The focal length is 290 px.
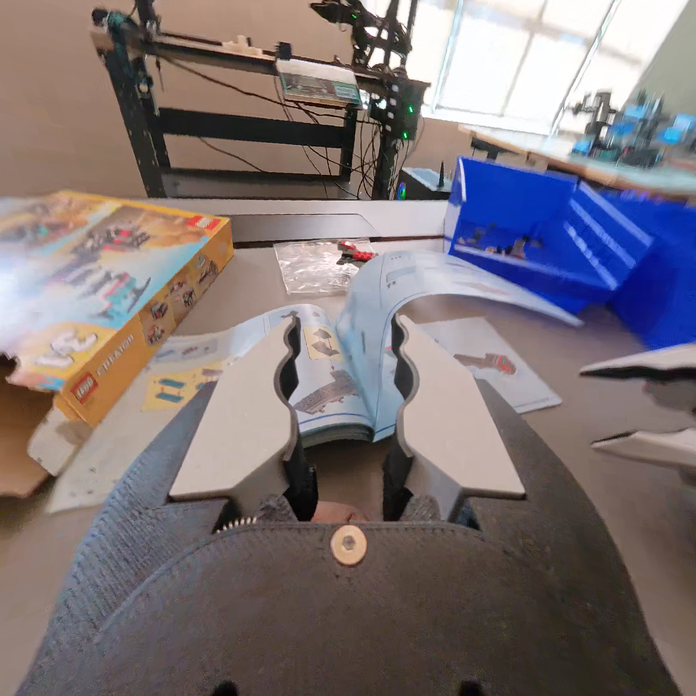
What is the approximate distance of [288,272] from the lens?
14.26 inches

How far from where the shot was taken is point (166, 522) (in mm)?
57

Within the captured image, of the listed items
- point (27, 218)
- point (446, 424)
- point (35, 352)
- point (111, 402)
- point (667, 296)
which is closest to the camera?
point (446, 424)

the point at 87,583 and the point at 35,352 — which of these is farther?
the point at 35,352

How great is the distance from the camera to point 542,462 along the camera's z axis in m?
0.07

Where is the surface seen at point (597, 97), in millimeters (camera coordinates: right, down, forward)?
(1474, -1482, 1727)

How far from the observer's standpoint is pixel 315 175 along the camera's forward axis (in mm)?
1959

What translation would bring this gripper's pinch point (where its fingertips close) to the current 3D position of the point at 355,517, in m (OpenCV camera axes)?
(0.004, 0.121, 0.028)

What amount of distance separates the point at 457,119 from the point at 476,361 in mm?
3182

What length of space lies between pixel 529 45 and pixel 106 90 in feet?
10.45

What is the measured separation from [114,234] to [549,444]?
441mm

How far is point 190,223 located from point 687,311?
0.55m

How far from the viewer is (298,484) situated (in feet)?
0.25

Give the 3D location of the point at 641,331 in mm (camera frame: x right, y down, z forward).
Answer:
(369, -20, 367)

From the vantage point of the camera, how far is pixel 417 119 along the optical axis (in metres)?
1.21

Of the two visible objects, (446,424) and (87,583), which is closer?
(87,583)

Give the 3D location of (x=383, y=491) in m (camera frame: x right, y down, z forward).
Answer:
(0.024, 0.096, 0.195)

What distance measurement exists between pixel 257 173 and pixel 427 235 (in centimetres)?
175.2

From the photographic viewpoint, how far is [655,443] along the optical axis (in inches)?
7.24

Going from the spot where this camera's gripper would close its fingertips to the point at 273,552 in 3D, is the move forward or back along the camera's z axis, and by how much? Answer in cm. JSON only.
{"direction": "back", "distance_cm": 10.3}

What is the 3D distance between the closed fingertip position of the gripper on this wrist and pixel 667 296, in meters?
0.41

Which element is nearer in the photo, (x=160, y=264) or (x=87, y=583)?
(x=87, y=583)

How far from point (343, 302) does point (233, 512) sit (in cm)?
29.1

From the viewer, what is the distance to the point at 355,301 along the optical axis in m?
0.23

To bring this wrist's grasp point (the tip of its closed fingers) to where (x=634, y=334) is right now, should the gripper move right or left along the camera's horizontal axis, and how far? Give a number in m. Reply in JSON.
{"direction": "right", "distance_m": 0.371}

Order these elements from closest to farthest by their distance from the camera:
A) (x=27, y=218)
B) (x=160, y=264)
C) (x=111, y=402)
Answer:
(x=111, y=402) → (x=160, y=264) → (x=27, y=218)

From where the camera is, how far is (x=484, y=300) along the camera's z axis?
0.39 metres
